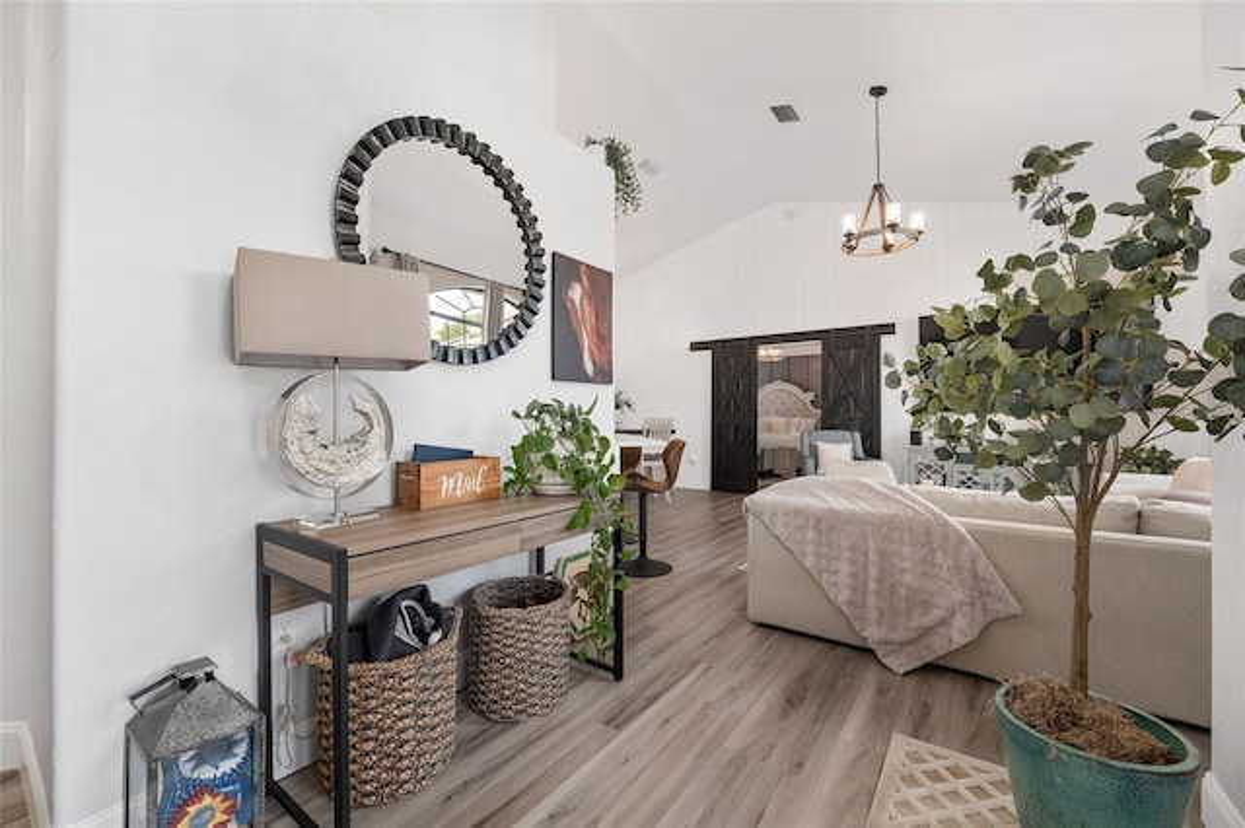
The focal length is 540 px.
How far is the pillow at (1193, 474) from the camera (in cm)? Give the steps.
Edges: (1170, 483), (1211, 483)
Actual size ≈ 23.9 cm
Size in the image = 1211 - 1170 = 41 px
Depth = focal length * actual size / size in the image = 540 * 23.9 / 41 = 314.8 cm
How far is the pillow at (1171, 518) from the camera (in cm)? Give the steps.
Edges: (1139, 516), (1211, 523)
Actual size ≈ 27.7 cm
Size in the image = sqrt((1211 - 1139)^2 + (523 - 516)^2) = 72 px
Depth = focal length * actual size / size in the image = 540 * 27.7 / 72 = 207.8 cm
